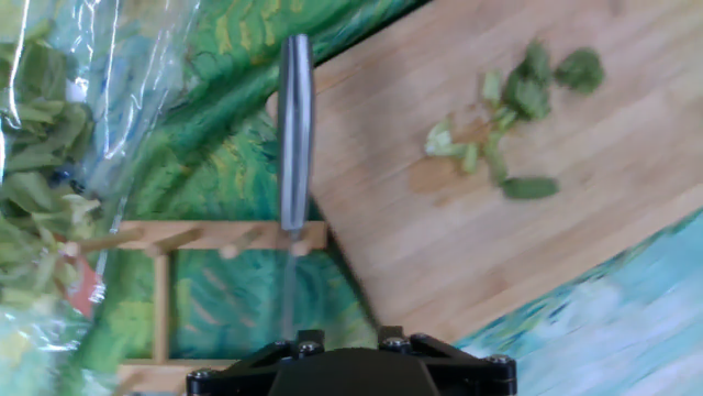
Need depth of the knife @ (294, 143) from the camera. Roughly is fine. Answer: 300 mm
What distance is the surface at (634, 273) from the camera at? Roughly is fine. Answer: 413 mm
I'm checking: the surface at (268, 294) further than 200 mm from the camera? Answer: yep
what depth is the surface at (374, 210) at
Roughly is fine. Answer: 384 mm
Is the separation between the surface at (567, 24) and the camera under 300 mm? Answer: nope
